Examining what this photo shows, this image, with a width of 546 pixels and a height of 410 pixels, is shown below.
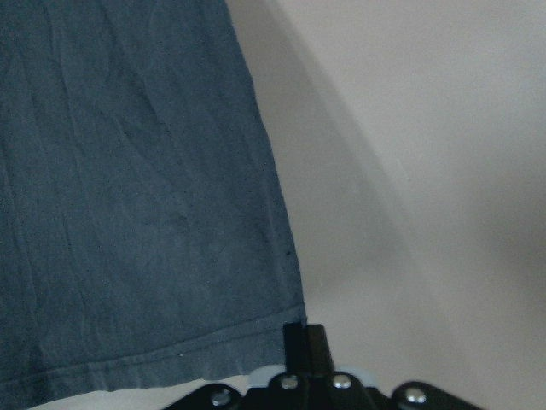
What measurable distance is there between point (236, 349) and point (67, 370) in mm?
116

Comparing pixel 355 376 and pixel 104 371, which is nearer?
pixel 355 376

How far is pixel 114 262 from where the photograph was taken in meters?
0.264

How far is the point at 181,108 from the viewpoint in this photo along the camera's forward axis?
26.1 centimetres

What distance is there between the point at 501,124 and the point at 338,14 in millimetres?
139

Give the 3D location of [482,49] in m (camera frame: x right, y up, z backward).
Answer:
(0.146, 0.108, -0.276)

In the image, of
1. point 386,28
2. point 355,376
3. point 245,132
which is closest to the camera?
point 355,376

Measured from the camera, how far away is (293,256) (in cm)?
24.0

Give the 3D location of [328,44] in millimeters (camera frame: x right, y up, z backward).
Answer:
(40, 116, -288)

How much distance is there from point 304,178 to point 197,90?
9.6 centimetres

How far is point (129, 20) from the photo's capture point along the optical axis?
0.894ft

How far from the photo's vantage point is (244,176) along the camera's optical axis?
25.1 centimetres

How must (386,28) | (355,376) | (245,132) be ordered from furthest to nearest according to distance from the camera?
1. (386,28)
2. (245,132)
3. (355,376)

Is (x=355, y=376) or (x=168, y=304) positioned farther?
(x=168, y=304)

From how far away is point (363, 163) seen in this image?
284 millimetres

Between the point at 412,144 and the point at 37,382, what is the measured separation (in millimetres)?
303

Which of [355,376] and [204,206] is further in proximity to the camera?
[204,206]

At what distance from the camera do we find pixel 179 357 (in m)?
0.250

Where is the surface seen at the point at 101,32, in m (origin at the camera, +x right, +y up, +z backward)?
(-0.121, 0.120, -0.276)

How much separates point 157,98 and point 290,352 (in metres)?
0.199

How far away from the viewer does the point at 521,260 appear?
0.271 meters

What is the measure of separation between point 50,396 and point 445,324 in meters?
0.273

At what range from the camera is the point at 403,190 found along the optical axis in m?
0.281
